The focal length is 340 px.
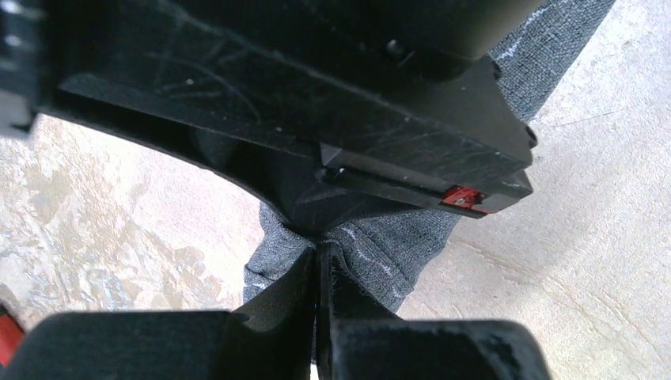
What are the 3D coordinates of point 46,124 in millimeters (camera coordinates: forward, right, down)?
(173, -152, -35)

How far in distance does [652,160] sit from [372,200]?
0.119m

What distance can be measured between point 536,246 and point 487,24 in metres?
0.138

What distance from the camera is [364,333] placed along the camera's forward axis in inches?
1.32

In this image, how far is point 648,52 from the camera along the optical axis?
0.125 metres

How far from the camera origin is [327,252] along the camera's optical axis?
13.3cm

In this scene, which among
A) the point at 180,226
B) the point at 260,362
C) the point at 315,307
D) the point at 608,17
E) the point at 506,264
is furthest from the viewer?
the point at 180,226

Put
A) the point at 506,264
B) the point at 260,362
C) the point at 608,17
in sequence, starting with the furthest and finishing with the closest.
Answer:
1. the point at 506,264
2. the point at 608,17
3. the point at 260,362

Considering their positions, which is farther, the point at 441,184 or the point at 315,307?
the point at 315,307

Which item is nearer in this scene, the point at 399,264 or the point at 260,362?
the point at 260,362

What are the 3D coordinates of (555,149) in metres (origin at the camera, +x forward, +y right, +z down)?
(0.140, 0.089, -0.018)

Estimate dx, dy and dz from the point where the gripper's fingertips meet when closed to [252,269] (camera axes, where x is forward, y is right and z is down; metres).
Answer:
(0.007, -0.033, 0.010)

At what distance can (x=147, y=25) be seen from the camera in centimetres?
3.0

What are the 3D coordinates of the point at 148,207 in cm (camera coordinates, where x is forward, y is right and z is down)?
(18.0, -10.2, 0.7)

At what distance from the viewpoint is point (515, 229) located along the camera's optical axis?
0.504ft

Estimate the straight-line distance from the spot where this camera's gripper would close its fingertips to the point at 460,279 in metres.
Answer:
0.070

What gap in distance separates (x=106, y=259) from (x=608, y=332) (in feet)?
0.882

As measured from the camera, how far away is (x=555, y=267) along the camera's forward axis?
0.156 m

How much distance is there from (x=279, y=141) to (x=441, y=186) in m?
0.033

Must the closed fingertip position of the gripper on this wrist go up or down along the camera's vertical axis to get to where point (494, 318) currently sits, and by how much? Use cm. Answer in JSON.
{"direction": "down", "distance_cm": 4.0}

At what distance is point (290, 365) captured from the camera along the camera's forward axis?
0.202ft

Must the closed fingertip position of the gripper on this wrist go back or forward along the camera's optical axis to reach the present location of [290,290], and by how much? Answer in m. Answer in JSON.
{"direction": "back", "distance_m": 0.054}

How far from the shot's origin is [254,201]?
0.169 metres

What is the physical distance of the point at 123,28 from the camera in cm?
3.0

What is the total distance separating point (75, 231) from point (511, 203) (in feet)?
0.735

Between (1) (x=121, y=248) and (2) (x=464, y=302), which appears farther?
(1) (x=121, y=248)

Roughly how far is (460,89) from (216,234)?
15.3 cm
